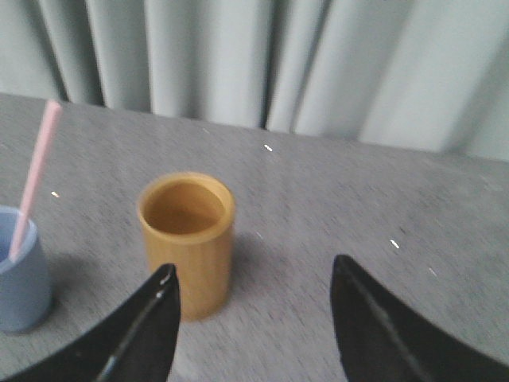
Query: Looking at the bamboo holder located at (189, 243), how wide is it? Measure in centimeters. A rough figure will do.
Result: Approx. 8 cm
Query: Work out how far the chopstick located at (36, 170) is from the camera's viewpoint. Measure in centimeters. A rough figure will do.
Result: Approx. 30 cm
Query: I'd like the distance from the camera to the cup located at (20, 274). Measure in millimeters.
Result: Approx. 313 mm
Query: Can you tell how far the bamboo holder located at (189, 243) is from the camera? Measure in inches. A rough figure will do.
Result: Approx. 12 in
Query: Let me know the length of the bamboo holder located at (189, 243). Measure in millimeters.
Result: Approx. 144 mm
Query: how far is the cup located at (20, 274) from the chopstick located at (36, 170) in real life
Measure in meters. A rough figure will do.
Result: Approx. 0.08 m
